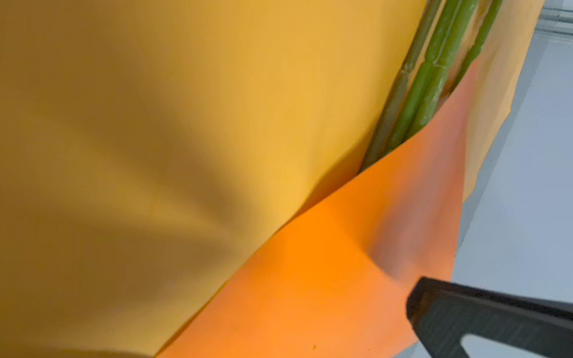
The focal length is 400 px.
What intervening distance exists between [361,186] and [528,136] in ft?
2.17

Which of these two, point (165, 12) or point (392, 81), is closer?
point (165, 12)

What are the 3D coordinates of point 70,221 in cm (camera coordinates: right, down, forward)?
(-3.6, 0.7, 6.2)

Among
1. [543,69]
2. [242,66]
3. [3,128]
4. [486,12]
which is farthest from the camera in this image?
[543,69]

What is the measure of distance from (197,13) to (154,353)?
72 millimetres

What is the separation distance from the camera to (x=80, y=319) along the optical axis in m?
0.07

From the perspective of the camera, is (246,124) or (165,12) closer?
(165,12)

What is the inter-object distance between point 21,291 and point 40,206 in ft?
0.04

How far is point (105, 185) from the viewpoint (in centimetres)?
6.5

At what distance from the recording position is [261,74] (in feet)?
0.29

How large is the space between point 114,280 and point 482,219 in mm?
718

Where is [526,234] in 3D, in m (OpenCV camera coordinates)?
(0.367, 0.079, 0.681)

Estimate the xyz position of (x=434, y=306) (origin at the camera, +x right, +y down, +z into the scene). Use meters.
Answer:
(0.048, 0.040, 0.142)

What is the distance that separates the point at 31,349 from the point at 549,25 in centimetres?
75.9

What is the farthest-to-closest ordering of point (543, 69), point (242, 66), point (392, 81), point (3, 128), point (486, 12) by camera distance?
point (543, 69) > point (486, 12) > point (392, 81) > point (242, 66) > point (3, 128)

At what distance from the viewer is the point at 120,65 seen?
6.0cm

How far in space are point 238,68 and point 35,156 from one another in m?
0.04

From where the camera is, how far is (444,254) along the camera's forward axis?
23.2 cm

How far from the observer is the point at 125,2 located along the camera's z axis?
57mm

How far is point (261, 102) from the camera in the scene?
9.4 cm

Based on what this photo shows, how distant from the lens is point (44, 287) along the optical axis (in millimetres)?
62

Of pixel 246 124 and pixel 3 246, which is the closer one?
pixel 3 246

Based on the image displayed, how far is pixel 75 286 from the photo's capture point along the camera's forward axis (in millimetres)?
67
